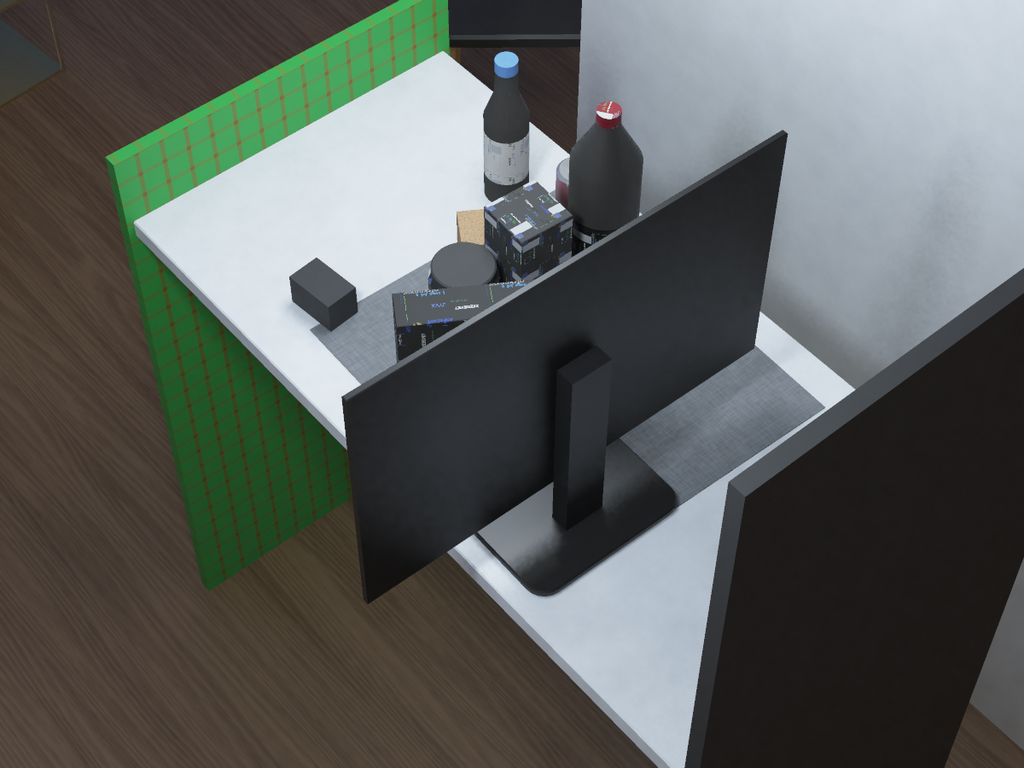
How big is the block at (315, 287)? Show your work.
True size: about 8.9 cm
Edge pixels: (296, 272), (351, 316)
Size in the image = sqrt((351 - 296)^2 + (316 - 272)^2) = 70 px
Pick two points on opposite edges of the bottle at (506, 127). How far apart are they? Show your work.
True size: about 5.9 cm
Edge pixels: (483, 127), (529, 127)
Size in the image = 529 - 483 = 46 px
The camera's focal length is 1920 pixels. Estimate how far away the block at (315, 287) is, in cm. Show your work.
Distance from the camera = focal length * true size / size in the image = 1920 * 8.9 / 70 = 244.1 cm
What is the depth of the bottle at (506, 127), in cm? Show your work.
Distance from the camera = focal length * true size / size in the image = 1920 * 5.9 / 46 = 246.3 cm
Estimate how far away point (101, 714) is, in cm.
308.1
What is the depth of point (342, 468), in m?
3.27
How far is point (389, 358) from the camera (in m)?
2.39
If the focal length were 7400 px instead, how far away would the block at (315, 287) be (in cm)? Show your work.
Distance from the camera = focal length * true size / size in the image = 7400 * 8.9 / 70 = 940.9 cm
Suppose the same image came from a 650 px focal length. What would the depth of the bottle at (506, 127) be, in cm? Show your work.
Distance from the camera = focal length * true size / size in the image = 650 * 5.9 / 46 = 83.4 cm
